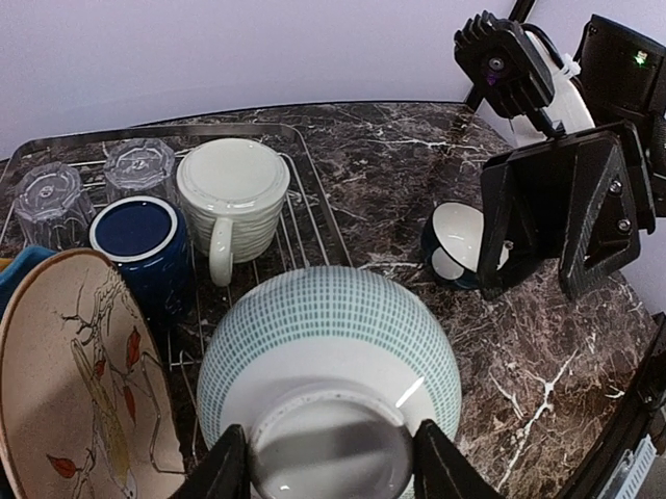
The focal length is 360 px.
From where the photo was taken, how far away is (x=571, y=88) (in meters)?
0.15

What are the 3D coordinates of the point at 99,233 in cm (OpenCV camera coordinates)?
(-16.7, -1.3, 22.9)

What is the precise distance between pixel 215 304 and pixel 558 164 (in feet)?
1.03

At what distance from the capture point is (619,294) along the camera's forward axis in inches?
20.50

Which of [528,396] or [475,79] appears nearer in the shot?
[475,79]

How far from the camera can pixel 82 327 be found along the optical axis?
16.8 centimetres

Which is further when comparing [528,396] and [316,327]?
[528,396]

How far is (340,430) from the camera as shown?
0.285 ft

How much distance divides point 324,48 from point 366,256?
0.39m

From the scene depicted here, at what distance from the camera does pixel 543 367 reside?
385 mm

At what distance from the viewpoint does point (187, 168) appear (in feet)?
0.96

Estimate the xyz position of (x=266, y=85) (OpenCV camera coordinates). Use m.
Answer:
(-0.100, -0.288, 0.573)

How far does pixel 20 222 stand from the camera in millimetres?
225

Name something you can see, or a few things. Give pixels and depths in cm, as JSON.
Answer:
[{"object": "pale green bowl", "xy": [328, 343], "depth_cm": 10.5}]

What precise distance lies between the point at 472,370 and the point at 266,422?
0.34m

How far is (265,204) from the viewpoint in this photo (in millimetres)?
291

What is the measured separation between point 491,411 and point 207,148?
0.40 meters

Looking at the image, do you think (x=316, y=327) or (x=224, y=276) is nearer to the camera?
(x=316, y=327)
